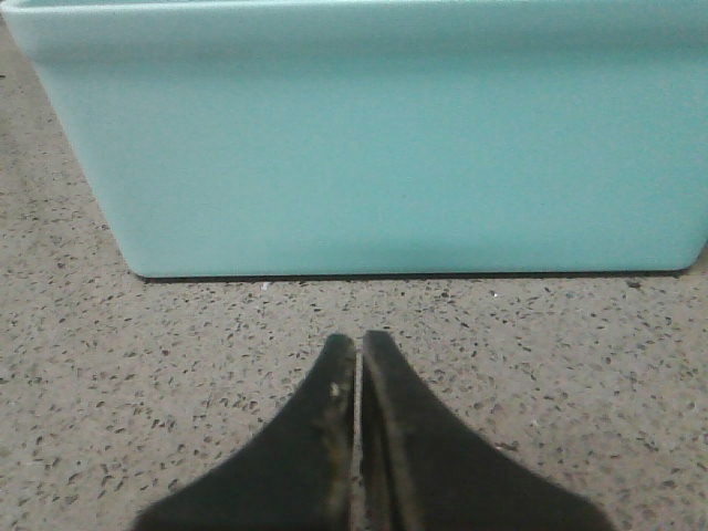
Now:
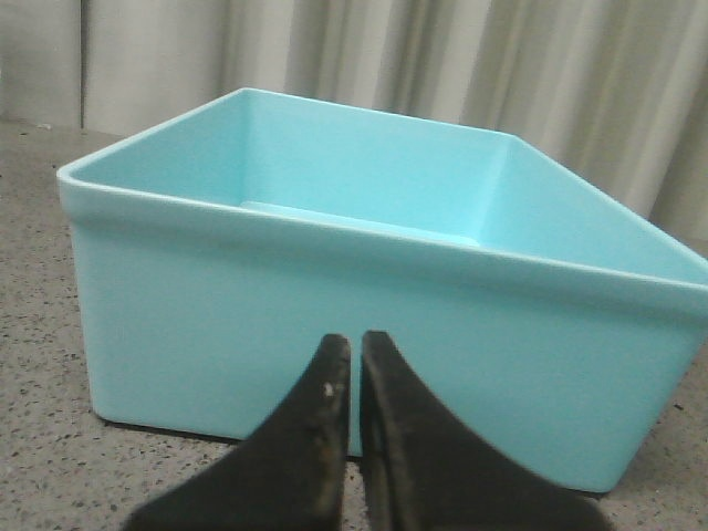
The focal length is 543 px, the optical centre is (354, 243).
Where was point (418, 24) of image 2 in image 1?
out of view
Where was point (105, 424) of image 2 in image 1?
[146, 281]
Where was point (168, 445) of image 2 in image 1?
[212, 291]
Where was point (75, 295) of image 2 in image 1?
hidden
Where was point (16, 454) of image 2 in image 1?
[63, 320]
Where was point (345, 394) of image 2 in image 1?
on the gripper
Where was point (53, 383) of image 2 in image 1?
[88, 253]
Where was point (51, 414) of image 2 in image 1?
[91, 280]
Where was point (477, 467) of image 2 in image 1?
on the gripper
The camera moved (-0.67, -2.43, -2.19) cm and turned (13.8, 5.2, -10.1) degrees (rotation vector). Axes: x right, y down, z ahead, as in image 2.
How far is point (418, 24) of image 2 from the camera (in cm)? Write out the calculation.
In image 1: out of view, so can't triangulate
Depth by eye ≈ 62.6 cm
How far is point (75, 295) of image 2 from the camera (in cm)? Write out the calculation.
In image 1: hidden, so can't triangulate
Depth by eye ≈ 31.2 cm
